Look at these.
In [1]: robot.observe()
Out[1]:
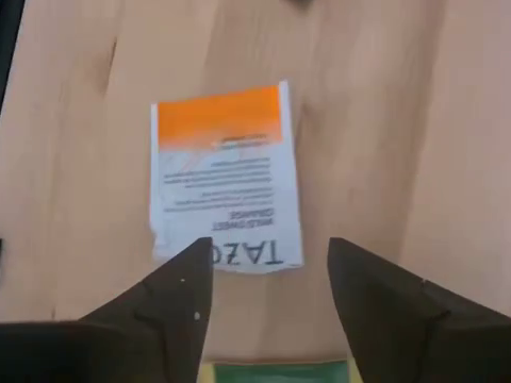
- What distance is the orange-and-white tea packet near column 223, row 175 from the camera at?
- approximately 0.148 m
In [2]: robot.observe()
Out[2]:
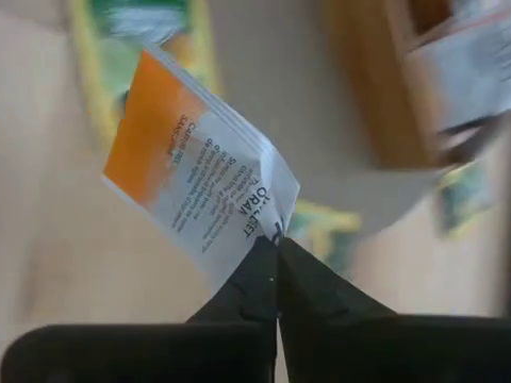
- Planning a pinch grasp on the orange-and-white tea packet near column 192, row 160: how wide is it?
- approximately 0.057 m
